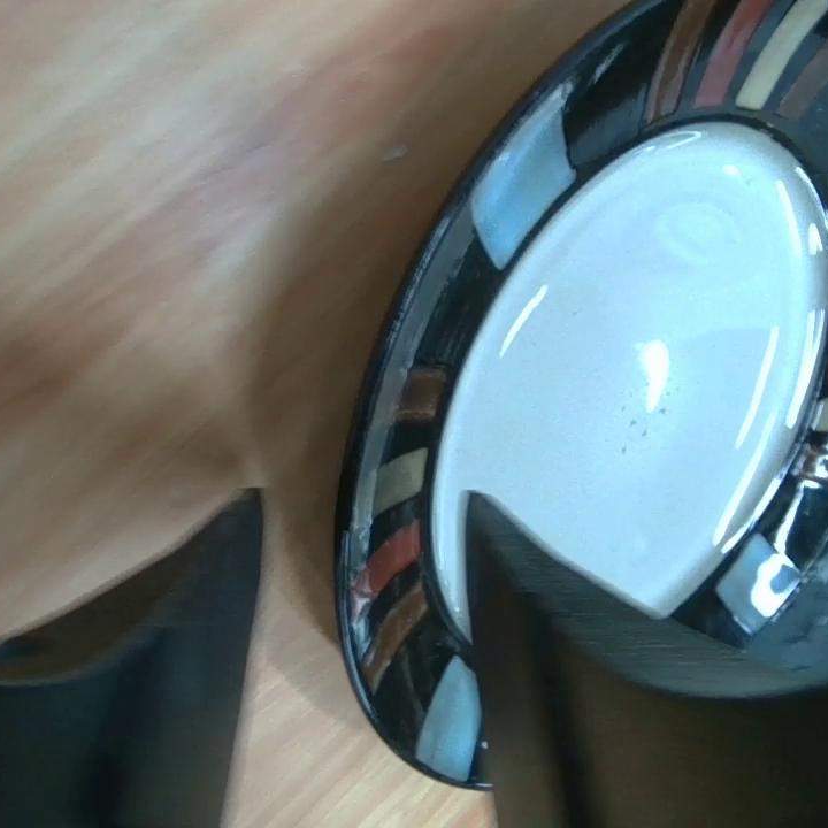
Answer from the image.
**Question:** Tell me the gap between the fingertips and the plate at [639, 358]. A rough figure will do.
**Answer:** around 10 centimetres

